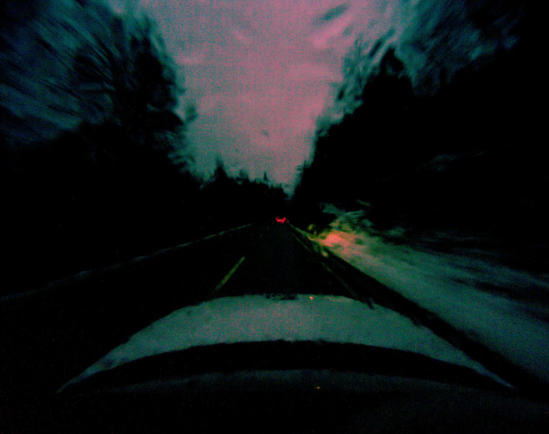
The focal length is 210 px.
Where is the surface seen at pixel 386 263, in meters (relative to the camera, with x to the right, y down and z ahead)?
(3.41, 1.49, 6.51)

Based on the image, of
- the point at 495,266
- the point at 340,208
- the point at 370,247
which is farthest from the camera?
the point at 340,208

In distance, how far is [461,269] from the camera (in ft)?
14.9

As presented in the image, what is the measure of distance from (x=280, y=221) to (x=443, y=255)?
62924 millimetres

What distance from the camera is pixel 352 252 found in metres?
8.63

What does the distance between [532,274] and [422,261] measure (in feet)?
7.15

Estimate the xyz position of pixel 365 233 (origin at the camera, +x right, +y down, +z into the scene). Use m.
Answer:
(4.57, 0.90, 10.75)

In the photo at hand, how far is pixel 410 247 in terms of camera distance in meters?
6.72

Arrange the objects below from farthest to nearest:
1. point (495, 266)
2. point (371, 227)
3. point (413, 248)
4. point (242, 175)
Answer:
point (242, 175) → point (371, 227) → point (413, 248) → point (495, 266)

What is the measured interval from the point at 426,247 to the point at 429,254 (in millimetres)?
411

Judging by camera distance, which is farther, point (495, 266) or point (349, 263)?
point (349, 263)

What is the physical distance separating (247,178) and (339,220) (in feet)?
166

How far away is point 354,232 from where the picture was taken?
12043mm

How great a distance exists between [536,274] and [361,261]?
384 cm

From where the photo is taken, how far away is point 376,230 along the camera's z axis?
10195 mm

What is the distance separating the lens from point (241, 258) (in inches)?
312

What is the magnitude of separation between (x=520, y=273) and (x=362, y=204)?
13553mm

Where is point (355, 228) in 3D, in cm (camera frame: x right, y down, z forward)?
(459, 77, 1225)

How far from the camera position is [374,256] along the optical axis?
24.7ft

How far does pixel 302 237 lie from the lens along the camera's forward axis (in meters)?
16.6

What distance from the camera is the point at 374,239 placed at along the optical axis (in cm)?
932

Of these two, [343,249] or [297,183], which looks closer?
[343,249]
